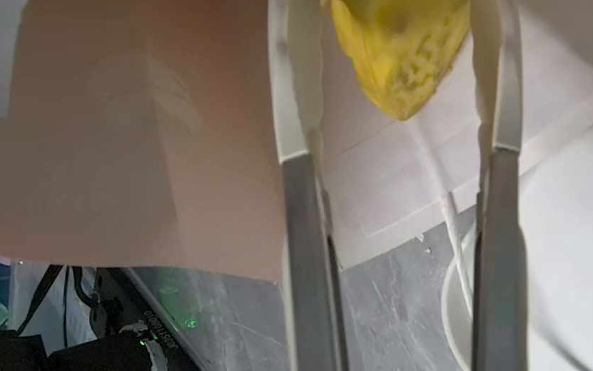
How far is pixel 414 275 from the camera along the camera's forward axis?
0.227 m

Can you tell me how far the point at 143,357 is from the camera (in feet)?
1.286

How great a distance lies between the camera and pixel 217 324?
36.2 centimetres

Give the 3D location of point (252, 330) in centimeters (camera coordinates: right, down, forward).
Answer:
(-2.6, 9.1, 33.1)

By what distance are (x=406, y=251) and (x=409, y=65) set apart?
0.114m

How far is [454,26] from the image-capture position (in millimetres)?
133

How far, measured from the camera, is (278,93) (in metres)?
0.099

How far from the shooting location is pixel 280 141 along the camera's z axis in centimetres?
9.5

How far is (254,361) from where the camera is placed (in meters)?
0.332

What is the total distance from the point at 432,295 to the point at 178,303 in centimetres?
23.8

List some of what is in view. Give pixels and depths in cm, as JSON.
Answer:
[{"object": "yellow fake bread", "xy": [400, 8], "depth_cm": 12.9}]

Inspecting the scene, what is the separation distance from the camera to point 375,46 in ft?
0.440

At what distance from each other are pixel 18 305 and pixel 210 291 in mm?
418

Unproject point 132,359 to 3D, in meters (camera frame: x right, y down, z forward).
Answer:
(-0.115, 0.121, 0.386)
